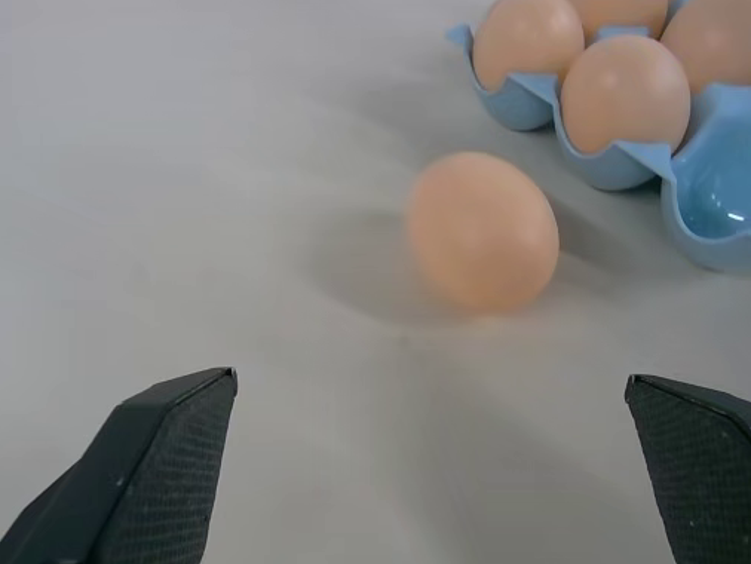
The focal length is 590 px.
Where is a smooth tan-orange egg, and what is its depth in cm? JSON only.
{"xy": [532, 33], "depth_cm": 20.3}
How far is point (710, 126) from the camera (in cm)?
18.4
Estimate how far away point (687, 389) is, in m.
0.086
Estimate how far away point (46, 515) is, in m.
0.060
